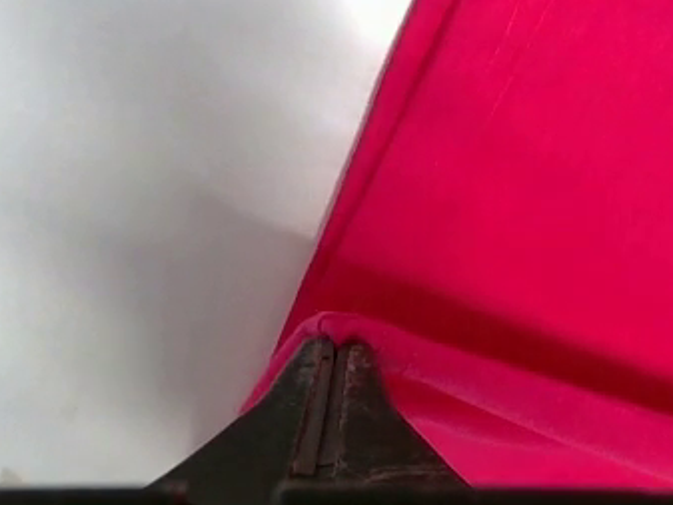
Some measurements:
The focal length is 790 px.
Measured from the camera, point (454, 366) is 209 millimeters away.
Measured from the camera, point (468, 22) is 175 millimeters away.
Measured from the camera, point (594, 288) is 203 millimeters away.
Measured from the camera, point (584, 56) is 180 millimeters away.
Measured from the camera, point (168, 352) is 204 millimeters away.
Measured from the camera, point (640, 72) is 182 millimeters away.
